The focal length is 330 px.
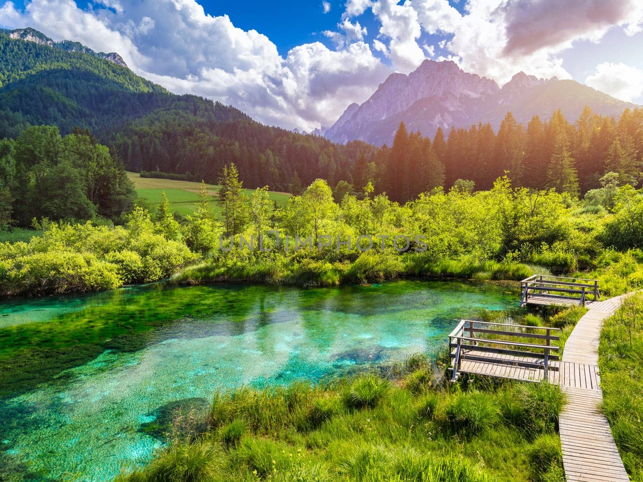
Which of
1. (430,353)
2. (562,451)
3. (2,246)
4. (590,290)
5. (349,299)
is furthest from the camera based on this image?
(2,246)

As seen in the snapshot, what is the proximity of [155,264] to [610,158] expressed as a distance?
8614 centimetres

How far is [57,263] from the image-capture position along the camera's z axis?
2807 centimetres

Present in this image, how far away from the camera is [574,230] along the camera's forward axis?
3118 cm

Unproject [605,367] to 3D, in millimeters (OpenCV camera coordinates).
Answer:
(7972, 3554, 9175)

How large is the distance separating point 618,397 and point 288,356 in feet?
37.3

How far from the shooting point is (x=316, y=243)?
34.8 m

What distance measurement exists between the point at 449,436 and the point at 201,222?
42484 millimetres

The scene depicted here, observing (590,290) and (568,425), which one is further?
(590,290)

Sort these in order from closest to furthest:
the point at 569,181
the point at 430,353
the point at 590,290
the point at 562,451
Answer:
1. the point at 562,451
2. the point at 430,353
3. the point at 590,290
4. the point at 569,181

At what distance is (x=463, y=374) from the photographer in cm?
1056

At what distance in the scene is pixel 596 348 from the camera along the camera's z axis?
35.0 ft

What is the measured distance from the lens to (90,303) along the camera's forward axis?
25333mm

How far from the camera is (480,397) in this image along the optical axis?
815 cm

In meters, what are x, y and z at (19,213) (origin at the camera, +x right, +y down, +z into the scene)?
(-54.27, -4.92, 58.74)

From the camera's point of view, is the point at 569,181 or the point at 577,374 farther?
the point at 569,181

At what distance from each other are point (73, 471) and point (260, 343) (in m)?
9.11

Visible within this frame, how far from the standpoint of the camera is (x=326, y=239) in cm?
3387

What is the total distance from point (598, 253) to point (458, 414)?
2969cm

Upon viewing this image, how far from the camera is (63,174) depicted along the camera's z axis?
59.3 m

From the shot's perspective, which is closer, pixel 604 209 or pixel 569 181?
pixel 604 209

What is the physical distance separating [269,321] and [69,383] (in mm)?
9957

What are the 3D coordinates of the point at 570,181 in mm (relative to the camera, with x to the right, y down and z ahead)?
(50162, -12016, 66048)
